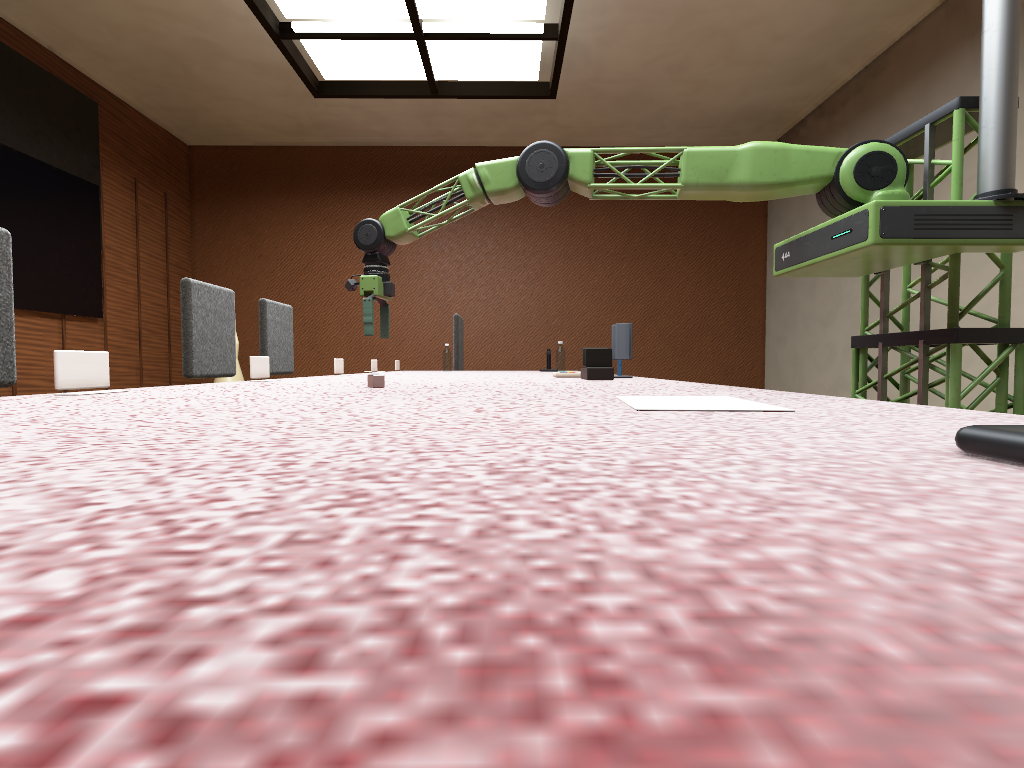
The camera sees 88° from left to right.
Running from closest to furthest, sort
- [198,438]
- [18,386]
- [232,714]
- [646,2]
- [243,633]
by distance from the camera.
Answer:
[232,714] < [243,633] < [198,438] < [646,2] < [18,386]

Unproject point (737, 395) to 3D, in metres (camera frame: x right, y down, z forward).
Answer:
(0.439, 0.022, 1.034)

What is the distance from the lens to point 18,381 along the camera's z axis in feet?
13.458

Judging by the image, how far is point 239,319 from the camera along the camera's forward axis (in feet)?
20.913

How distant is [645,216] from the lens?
20.899 feet

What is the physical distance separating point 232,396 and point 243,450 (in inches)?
28.41

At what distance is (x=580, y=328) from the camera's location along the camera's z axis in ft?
21.043

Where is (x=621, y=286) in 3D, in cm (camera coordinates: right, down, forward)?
(131.8, -117.4, 639.9)

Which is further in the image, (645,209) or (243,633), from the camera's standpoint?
(645,209)

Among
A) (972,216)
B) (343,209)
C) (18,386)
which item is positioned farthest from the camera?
(343,209)

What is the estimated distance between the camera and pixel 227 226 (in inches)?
249.27

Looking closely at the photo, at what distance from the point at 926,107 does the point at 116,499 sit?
212.06 inches

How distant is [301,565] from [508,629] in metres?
0.075

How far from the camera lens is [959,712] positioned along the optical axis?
94 millimetres

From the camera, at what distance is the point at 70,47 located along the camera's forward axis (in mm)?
4347

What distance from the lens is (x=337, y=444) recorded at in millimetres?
409

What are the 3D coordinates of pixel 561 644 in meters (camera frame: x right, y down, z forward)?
(0.011, 0.057, 0.117)

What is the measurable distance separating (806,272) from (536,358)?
5221 millimetres

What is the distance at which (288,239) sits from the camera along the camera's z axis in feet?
20.812

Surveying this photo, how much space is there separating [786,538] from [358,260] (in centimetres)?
664.7

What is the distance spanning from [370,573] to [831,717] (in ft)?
0.384

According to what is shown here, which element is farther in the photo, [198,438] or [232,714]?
[198,438]

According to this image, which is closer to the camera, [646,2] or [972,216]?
[972,216]
